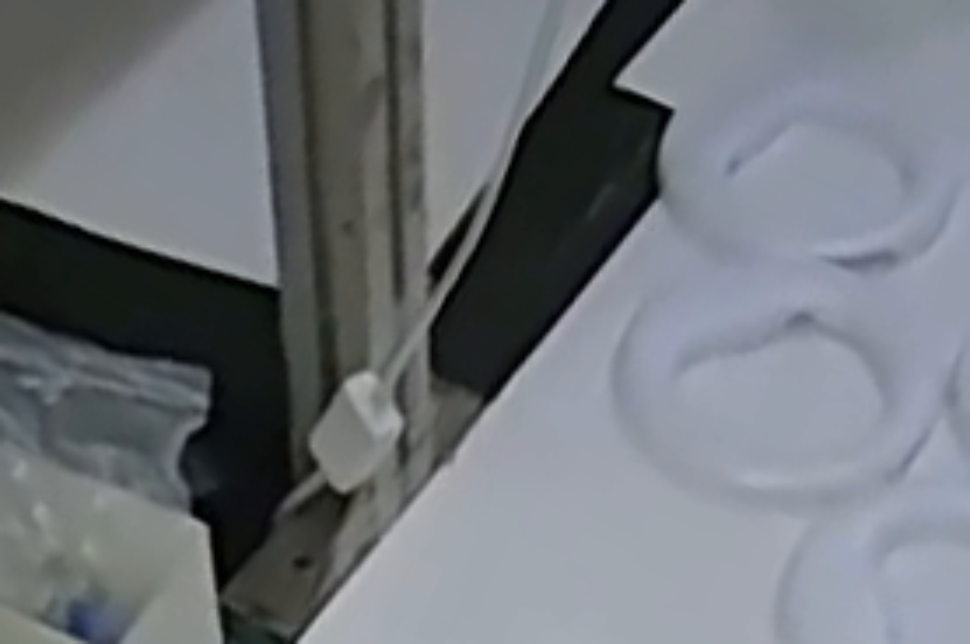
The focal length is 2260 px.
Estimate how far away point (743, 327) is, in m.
0.929
